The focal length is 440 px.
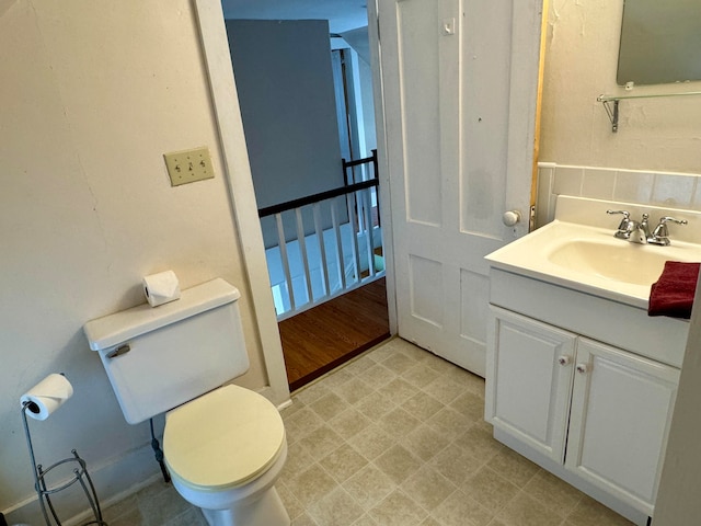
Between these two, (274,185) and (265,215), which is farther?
(274,185)

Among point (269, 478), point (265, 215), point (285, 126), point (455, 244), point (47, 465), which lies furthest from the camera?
point (285, 126)

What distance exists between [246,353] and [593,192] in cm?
145

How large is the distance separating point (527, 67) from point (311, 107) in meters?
3.15

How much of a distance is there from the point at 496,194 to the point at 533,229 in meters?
0.21

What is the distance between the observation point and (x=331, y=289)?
3584 mm

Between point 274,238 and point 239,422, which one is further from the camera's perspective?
point 274,238

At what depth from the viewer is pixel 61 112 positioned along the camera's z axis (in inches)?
53.2

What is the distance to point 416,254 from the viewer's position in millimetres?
2236

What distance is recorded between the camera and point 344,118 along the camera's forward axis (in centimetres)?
525

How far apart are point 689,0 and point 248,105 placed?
337 centimetres

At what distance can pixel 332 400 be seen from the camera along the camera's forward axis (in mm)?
2137

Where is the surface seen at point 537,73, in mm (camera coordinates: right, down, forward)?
(648, -656, 1516)

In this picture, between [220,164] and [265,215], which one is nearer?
[220,164]

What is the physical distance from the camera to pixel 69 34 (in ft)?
4.32

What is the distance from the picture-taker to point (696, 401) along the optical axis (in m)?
0.42

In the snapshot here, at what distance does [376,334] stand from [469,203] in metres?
1.08

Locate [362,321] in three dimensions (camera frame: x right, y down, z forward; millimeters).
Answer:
(74, 378, 2816)

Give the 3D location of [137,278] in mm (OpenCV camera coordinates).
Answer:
(-778, 58, 1595)

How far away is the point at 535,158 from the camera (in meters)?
1.63

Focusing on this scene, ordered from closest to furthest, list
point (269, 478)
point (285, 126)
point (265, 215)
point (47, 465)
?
point (269, 478) → point (47, 465) → point (265, 215) → point (285, 126)

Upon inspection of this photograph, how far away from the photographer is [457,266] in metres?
2.05

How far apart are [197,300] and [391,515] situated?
1026 mm
